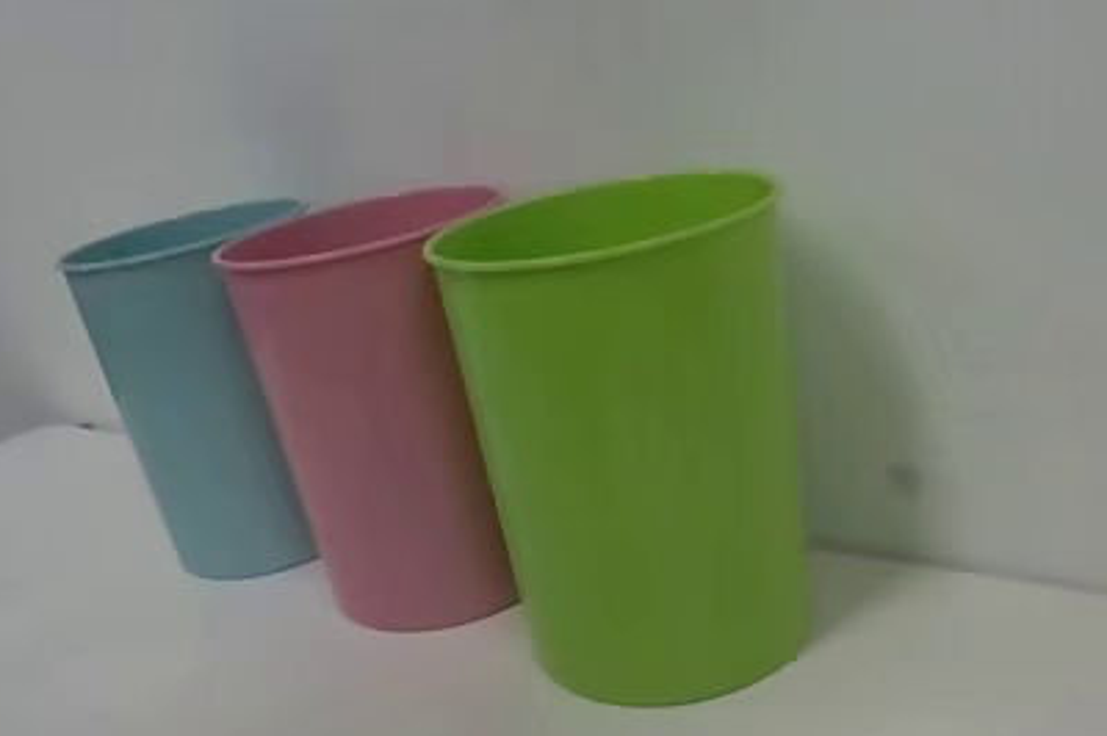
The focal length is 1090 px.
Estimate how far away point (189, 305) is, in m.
0.659
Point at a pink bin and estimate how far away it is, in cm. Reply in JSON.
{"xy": [380, 410], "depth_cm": 57.8}
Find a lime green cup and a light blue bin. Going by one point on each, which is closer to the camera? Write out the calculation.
Lime green cup: at (637, 427), depth ≈ 46.9 cm
Light blue bin: at (186, 388), depth ≈ 68.4 cm
Depths: 46.9 < 68.4
Closer to the camera: lime green cup
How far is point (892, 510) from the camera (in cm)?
60.5
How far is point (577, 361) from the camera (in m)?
0.458
